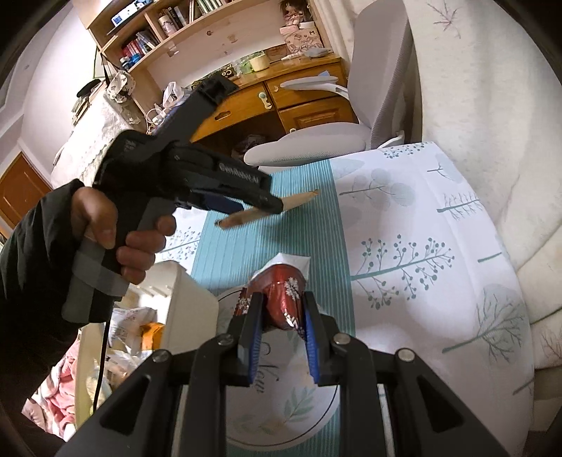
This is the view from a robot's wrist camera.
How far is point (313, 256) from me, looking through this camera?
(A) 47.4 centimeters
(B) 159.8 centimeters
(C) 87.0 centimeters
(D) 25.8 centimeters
D
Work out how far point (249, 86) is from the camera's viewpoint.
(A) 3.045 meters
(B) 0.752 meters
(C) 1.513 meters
B
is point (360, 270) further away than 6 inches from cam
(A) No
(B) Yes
B
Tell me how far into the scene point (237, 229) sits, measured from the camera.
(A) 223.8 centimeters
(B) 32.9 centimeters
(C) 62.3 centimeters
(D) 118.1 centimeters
B
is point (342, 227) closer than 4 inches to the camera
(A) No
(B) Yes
A
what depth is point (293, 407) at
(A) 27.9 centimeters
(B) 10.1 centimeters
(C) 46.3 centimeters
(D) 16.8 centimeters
D
